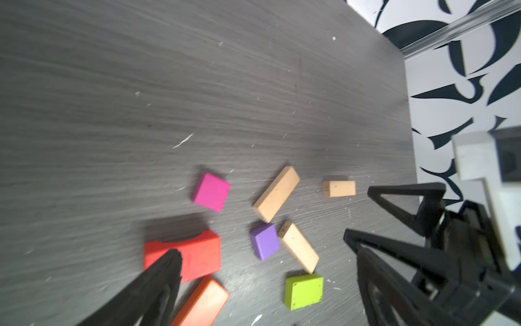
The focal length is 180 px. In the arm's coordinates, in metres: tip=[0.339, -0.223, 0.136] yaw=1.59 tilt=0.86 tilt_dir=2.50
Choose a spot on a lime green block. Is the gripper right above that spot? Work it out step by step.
Lime green block: at (304, 287)
Going straight down, the gripper lands at: (199, 225)
Offset right in the image: about 0.141 m
Offset up in the image: about -0.089 m
Image right, in the arm's axes = (cos(yaw), sin(yaw)) = (cos(1.59), sin(1.59)) = (-0.019, 1.000)
Image up, in the arm's axes = (-sin(yaw), cos(yaw)) = (-1.000, -0.019)
Move = offset right * image right + offset up * image up = 0.141 * (-0.019, 1.000) + (-0.089) * (-1.000, -0.019) = (0.086, 0.143) m
Target = tip + move = (0.339, -0.223) + (0.086, 0.143) = (0.425, -0.080) m
Length of the move = sqrt(0.086^2 + 0.143^2) = 0.167 m
Lined up (within 0.02 m)? 0.167 >= 0.02, so no
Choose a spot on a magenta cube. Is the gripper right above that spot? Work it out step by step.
Magenta cube: at (210, 194)
Going straight down, the gripper lands at: (199, 225)
Offset right in the image: about 0.006 m
Offset up in the image: about 0.030 m
Image right, in the arm's axes = (cos(yaw), sin(yaw)) = (cos(1.59), sin(1.59)) = (-0.019, 1.000)
Image up, in the arm's axes = (-sin(yaw), cos(yaw)) = (-1.000, -0.019)
Move = offset right * image right + offset up * image up = 0.006 * (-0.019, 1.000) + 0.030 * (-1.000, -0.019) = (-0.030, 0.005) m
Target = tip + move = (0.339, -0.223) + (-0.030, 0.005) = (0.309, -0.218) m
Length of the move = sqrt((-0.030)^2 + 0.005^2) = 0.030 m
Lined up (within 0.02 m)? 0.030 >= 0.02, so no
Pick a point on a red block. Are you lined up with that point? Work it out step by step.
Red block: at (199, 250)
Going straight down, the gripper lands at: (199, 225)
Offset right in the image: about -0.006 m
Offset up in the image: about -0.016 m
Image right, in the arm's axes = (cos(yaw), sin(yaw)) = (cos(1.59), sin(1.59)) = (-0.019, 1.000)
Image up, in the arm's axes = (-sin(yaw), cos(yaw)) = (-1.000, -0.019)
Move = offset right * image right + offset up * image up = -0.006 * (-0.019, 1.000) + (-0.016) * (-1.000, -0.019) = (0.016, -0.006) m
Target = tip + move = (0.339, -0.223) + (0.016, -0.006) = (0.355, -0.229) m
Length of the move = sqrt(0.016^2 + (-0.006)^2) = 0.017 m
Lined up (within 0.02 m)? 0.017 < 0.02, so yes
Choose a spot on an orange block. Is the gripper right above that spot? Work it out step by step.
Orange block: at (199, 311)
Going straight down, the gripper lands at: (199, 225)
Offset right in the image: about 0.001 m
Offset up in the image: about -0.071 m
Image right, in the arm's axes = (cos(yaw), sin(yaw)) = (cos(1.59), sin(1.59)) = (-0.019, 1.000)
Image up, in the arm's axes = (-sin(yaw), cos(yaw)) = (-1.000, -0.019)
Move = offset right * image right + offset up * image up = 0.001 * (-0.019, 1.000) + (-0.071) * (-1.000, -0.019) = (0.071, 0.002) m
Target = tip + move = (0.339, -0.223) + (0.071, 0.002) = (0.410, -0.221) m
Length of the move = sqrt(0.071^2 + 0.002^2) = 0.071 m
Lined up (within 0.02 m)? 0.071 >= 0.02, so no
